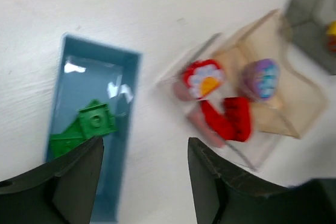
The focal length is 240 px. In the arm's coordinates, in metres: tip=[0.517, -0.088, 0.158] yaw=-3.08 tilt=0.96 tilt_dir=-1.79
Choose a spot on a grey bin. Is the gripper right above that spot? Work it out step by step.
Grey bin: pixel (311, 23)
Going straight down, the gripper lands at: (107, 133)
Error right in the picture ≈ 0.284 m
Error up in the picture ≈ 0.155 m
Picture right, in the arm's axes = (cos(yaw), sin(yaw)) = (cos(-3.08), sin(-3.08)) = (-0.998, -0.062)
Picture up, in the arm's axes = (-sin(yaw), cos(yaw)) = (0.062, -0.998)
Move = error right × picture right + error up × picture up = 0.284 × (-0.998, -0.062) + 0.155 × (0.062, -0.998) = (-0.274, -0.172) m
Goal = tip + move = (0.517, -0.088) + (-0.274, -0.172) = (0.243, -0.260) m
Length of the move = √((-0.274)² + (-0.172)²) = 0.324 m
Lined up (within 0.02 m)? 0.324 ≥ 0.02, so no
